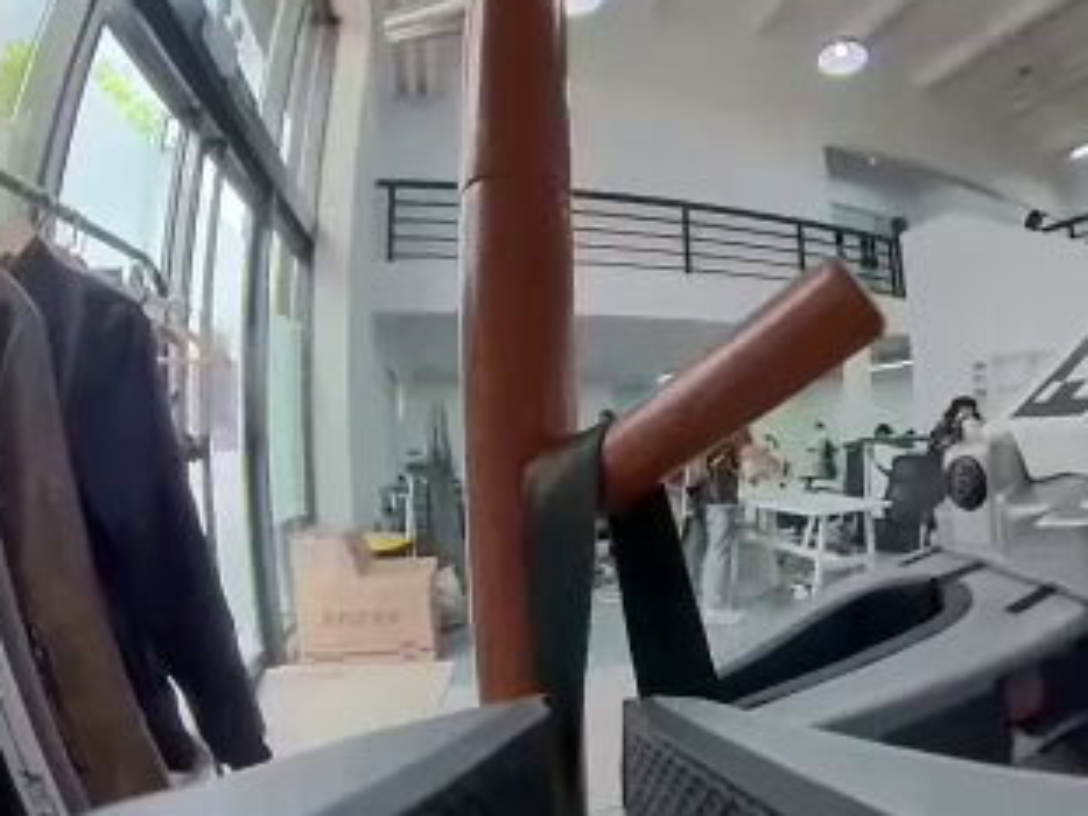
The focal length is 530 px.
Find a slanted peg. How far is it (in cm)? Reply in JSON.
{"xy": [750, 379], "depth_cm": 9.6}
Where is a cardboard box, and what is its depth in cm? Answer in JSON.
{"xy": [369, 593], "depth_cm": 251.1}
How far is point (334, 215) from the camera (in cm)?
337.8
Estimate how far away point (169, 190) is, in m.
1.504
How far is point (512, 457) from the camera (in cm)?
13.5
